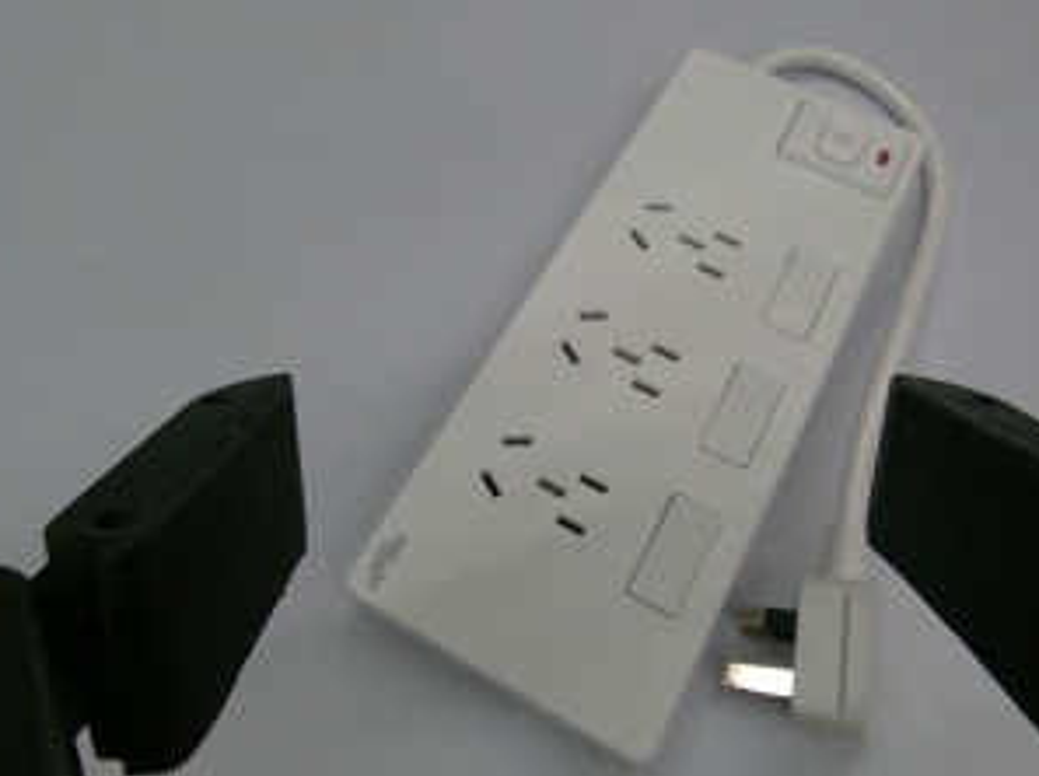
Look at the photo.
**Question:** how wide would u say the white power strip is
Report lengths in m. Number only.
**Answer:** 0.083

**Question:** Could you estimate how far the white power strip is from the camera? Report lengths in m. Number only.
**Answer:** 0.192

